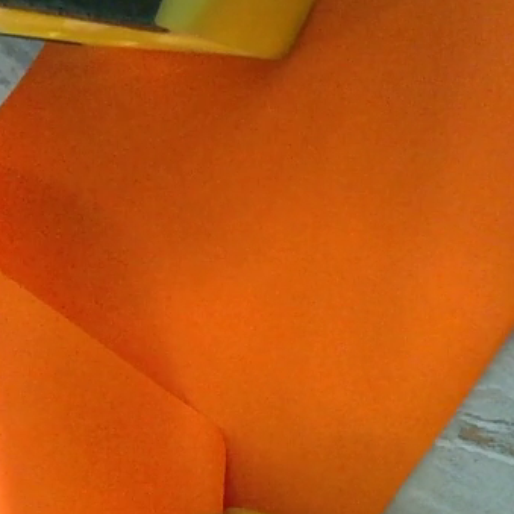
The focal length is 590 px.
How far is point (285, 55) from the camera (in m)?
0.095
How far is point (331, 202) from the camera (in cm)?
9.2
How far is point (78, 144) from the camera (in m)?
0.109
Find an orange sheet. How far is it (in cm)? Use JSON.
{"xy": [279, 258], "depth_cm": 9.5}
